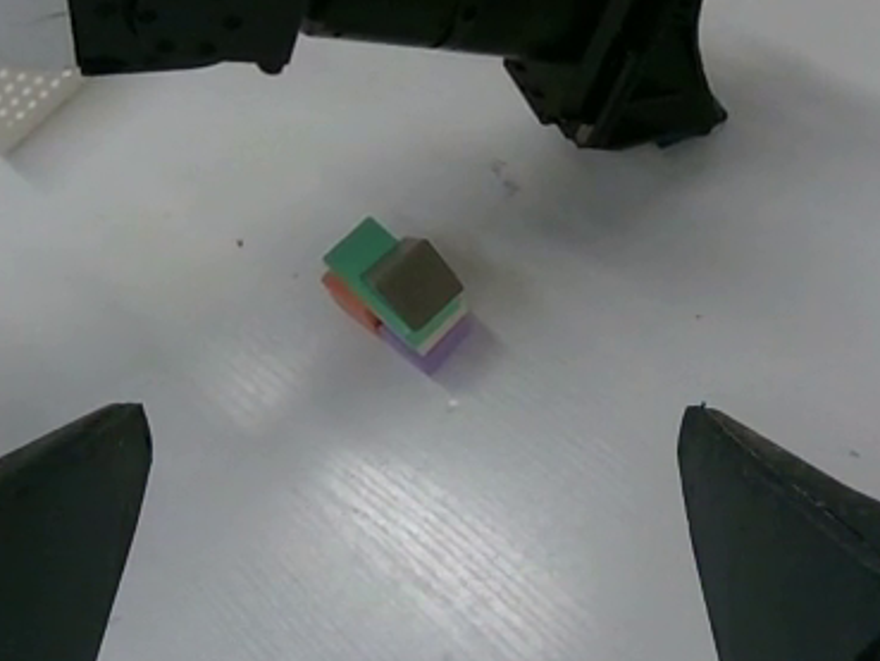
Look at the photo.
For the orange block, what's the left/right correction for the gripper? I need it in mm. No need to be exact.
Left 45 mm.
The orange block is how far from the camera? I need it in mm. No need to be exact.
430 mm.
